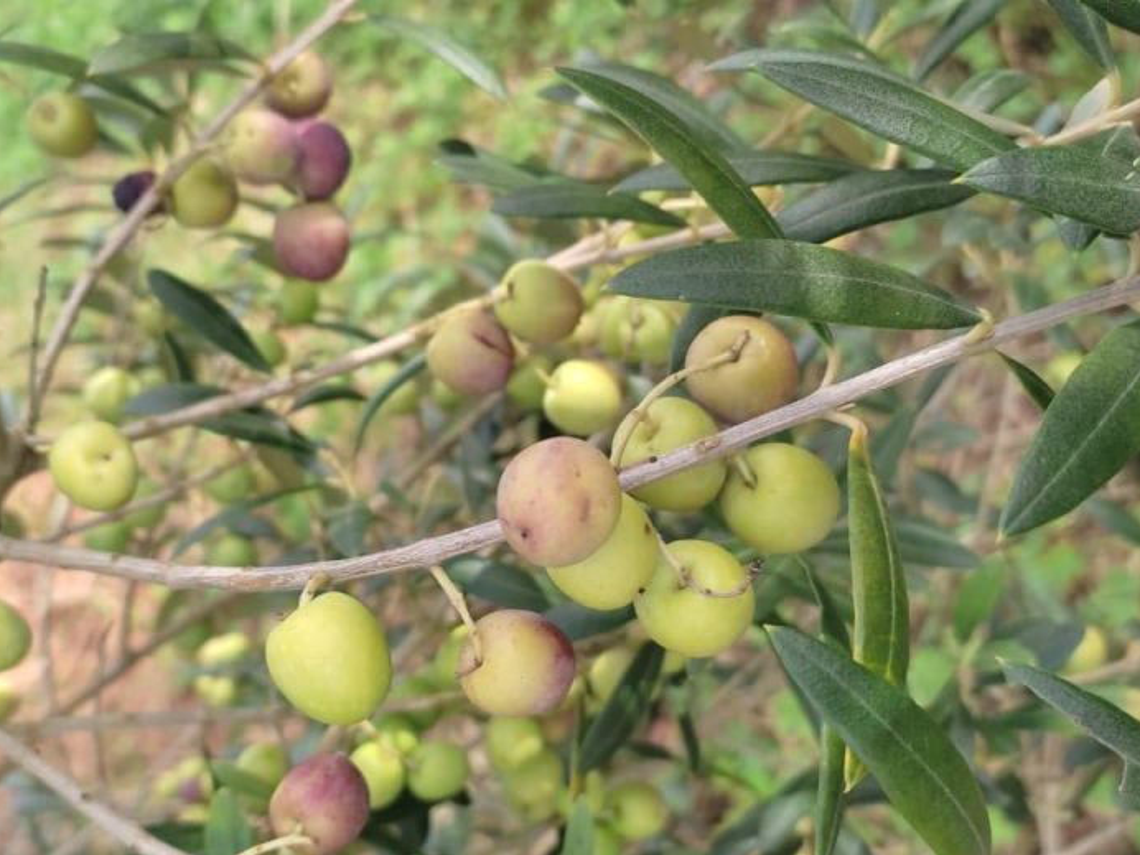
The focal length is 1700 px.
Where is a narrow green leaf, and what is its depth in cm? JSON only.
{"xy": [794, 284], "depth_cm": 22.9}
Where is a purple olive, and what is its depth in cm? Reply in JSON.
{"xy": [320, 804], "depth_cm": 26.7}
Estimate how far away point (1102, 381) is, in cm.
22.4
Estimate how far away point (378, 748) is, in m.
0.329
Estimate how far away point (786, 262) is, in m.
0.230
